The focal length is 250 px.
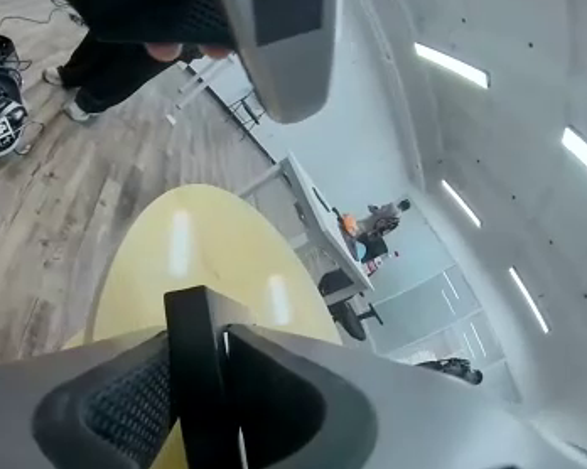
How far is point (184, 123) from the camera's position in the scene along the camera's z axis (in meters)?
2.216

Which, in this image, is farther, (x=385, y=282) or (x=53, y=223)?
(x=385, y=282)

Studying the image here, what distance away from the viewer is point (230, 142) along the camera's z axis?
3.320 m

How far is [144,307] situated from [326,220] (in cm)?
104.8

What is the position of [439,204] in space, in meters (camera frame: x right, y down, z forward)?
(3.514, -0.614, 6.098)

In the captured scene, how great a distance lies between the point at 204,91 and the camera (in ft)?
11.432

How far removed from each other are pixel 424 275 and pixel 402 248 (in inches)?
30.77

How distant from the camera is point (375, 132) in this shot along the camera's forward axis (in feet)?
17.220

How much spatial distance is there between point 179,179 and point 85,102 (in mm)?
857

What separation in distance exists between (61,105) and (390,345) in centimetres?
624.9

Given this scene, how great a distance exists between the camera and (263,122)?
439.7cm

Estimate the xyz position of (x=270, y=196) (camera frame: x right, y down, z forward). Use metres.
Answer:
(-0.324, -0.559, 3.772)

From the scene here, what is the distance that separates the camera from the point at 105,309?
145mm

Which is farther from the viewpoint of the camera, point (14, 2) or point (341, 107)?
point (341, 107)

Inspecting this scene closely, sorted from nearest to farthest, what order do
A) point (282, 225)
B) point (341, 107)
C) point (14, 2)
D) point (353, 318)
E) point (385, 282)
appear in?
point (14, 2) → point (353, 318) → point (282, 225) → point (341, 107) → point (385, 282)

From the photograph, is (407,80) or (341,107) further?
(341,107)

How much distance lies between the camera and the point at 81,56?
2.607 feet

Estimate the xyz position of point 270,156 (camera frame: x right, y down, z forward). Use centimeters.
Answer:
(-41.4, -157.8, 501.7)

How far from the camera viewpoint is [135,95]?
5.219 feet

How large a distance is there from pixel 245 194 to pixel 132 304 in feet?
4.353

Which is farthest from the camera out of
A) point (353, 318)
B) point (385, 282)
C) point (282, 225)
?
point (385, 282)

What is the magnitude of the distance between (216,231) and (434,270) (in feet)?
20.213

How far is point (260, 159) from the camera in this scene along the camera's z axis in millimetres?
4432
